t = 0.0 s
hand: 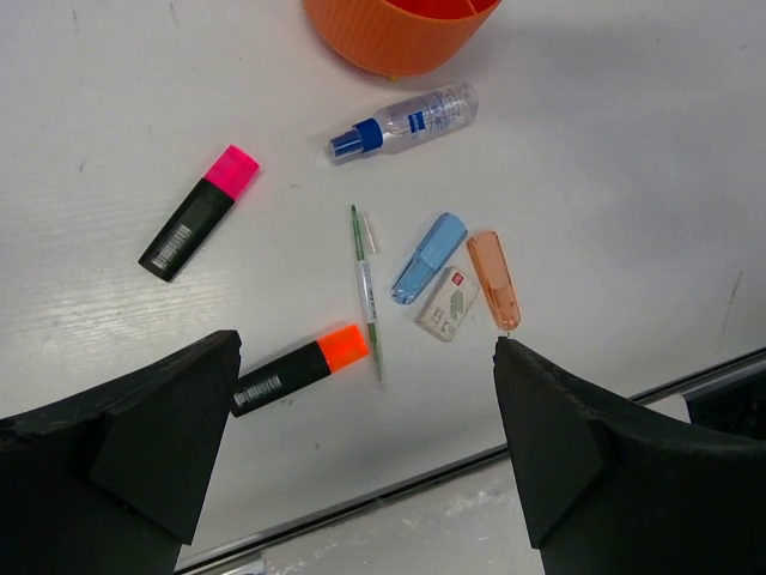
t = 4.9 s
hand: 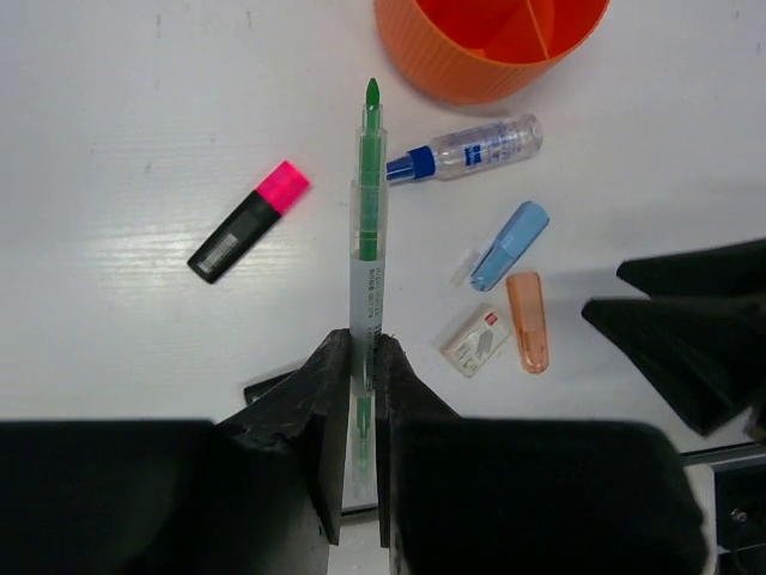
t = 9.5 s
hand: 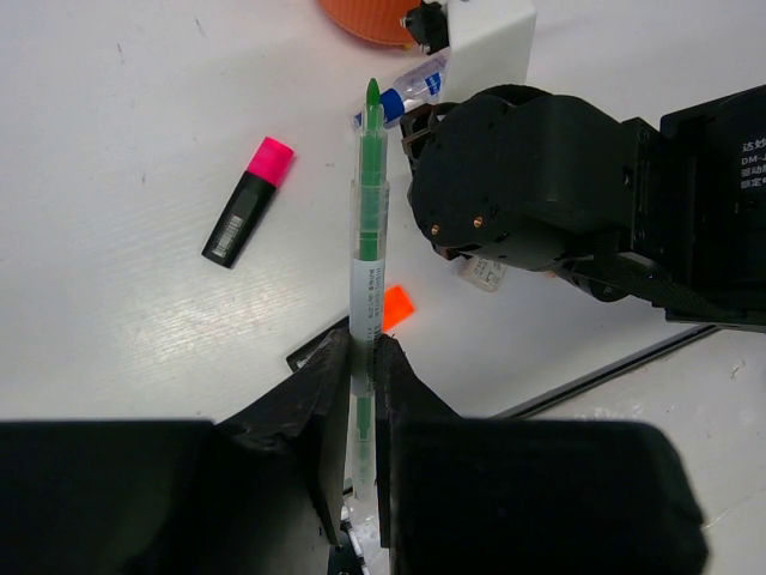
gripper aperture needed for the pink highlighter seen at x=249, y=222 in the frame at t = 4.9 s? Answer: Close to 2.7 centimeters.
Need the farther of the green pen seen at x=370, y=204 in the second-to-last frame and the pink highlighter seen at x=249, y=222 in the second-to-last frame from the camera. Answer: The pink highlighter is the farther one.
